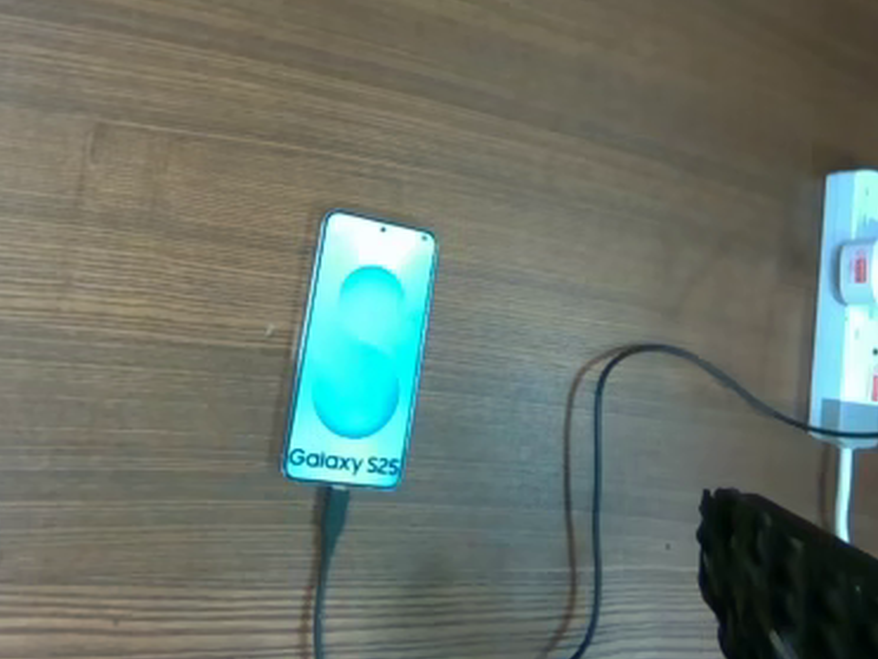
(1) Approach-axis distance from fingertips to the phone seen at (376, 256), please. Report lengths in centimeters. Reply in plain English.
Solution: Looking down the gripper's axis, the fingertips are behind the phone seen at (376, 256) by 31.1 cm.
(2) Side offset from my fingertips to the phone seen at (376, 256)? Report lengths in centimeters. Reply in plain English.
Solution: Seen from the wrist camera, the phone seen at (376, 256) is offset from the fingertips by 0.9 cm right.
